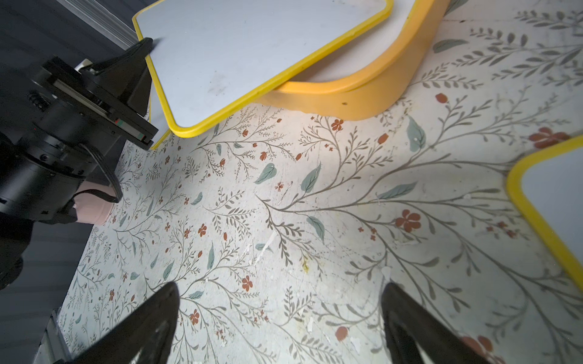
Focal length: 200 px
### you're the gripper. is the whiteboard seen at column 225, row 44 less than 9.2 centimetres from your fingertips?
no

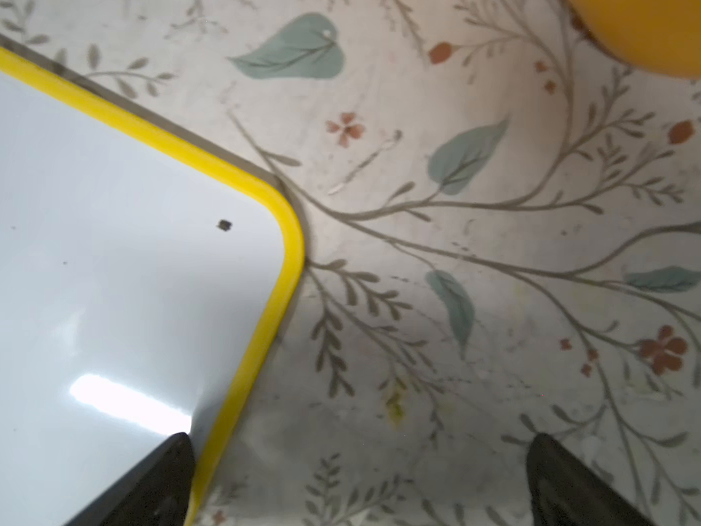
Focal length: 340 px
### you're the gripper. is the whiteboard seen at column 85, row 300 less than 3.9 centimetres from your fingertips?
no

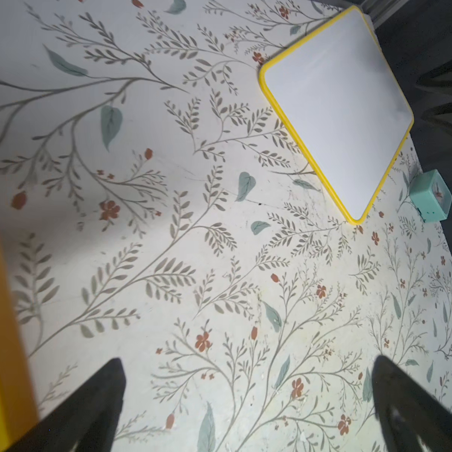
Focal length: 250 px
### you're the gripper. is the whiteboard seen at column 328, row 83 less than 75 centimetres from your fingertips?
yes

